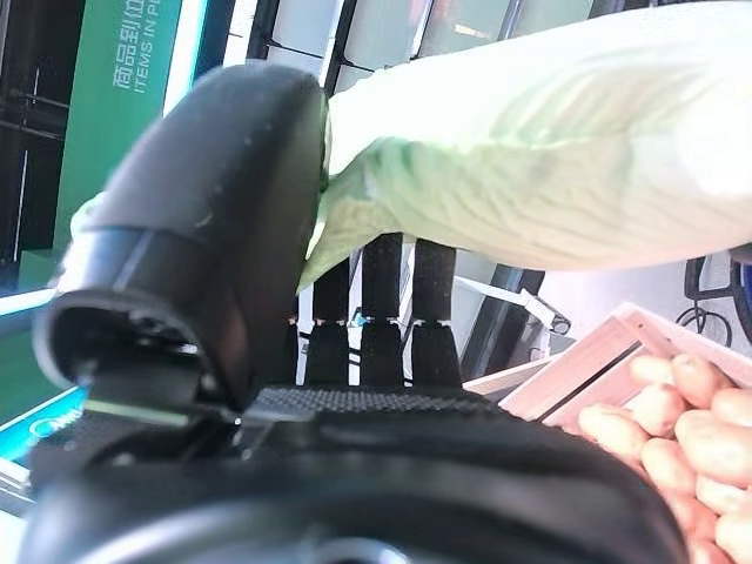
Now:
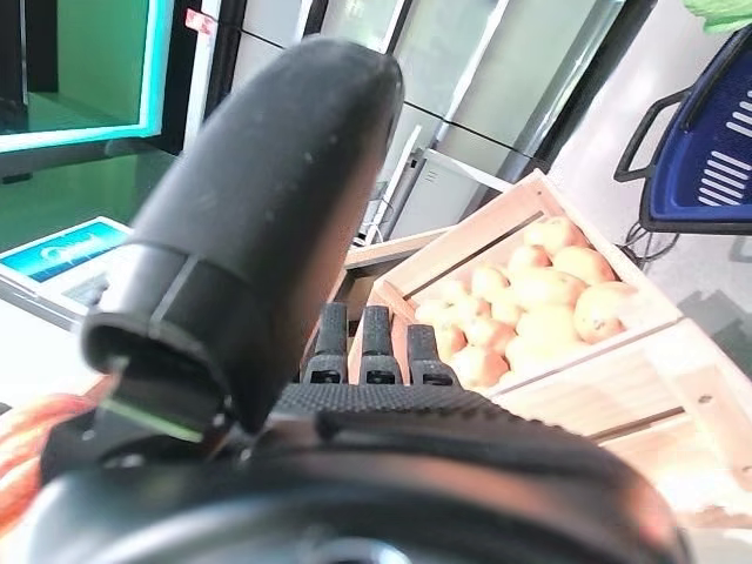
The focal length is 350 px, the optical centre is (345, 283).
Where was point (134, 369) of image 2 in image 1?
on the gripper
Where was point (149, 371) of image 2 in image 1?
on the gripper
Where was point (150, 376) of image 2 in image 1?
on the gripper
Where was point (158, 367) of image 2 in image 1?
on the gripper
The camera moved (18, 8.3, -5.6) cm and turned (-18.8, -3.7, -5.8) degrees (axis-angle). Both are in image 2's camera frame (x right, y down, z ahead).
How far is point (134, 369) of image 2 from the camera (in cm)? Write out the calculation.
Match in image 1: it moves with the camera, so can't triangulate
Estimated depth ≈ 5.3 cm
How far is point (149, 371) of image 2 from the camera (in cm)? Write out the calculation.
Match in image 1: it moves with the camera, so can't triangulate
Estimated depth ≈ 5.3 cm
